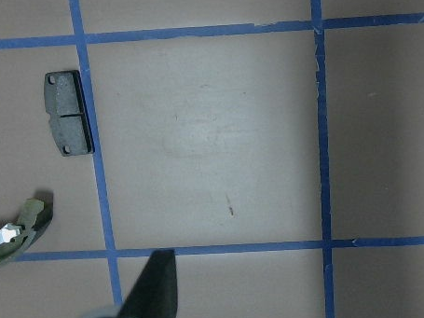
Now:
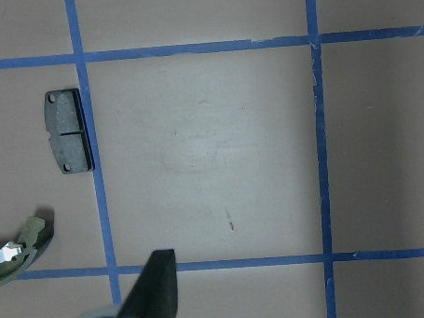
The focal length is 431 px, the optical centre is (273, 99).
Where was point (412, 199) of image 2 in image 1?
[412, 187]
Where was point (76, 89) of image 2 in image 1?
[77, 71]
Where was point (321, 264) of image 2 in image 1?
[319, 250]
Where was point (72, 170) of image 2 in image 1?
[71, 152]
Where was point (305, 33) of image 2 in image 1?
[308, 18]
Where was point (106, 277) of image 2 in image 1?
[105, 260]
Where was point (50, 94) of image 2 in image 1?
[50, 75]
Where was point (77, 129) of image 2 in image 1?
[77, 111]
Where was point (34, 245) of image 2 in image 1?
[33, 227]
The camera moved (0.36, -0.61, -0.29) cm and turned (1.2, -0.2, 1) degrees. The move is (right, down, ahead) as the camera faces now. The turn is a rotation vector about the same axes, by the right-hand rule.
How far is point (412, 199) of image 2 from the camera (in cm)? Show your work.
In image 1: (412, 187)
Lens distortion: small
Without the rotation = (412, 187) rotated by (-1.2, 0.2, -1) degrees = (416, 194)
Shift in y = 194 - 199 = -5 px, too small to triangulate
Depth ≈ 46.1 cm
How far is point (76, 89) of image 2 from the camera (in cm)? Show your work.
In image 1: (77, 71)
Lens distortion: small
Without the rotation = (77, 71) rotated by (-1.2, 0.2, -1) degrees = (79, 83)
Shift in y = 83 - 89 = -6 px, too small to triangulate
Depth ≈ 44.1 cm
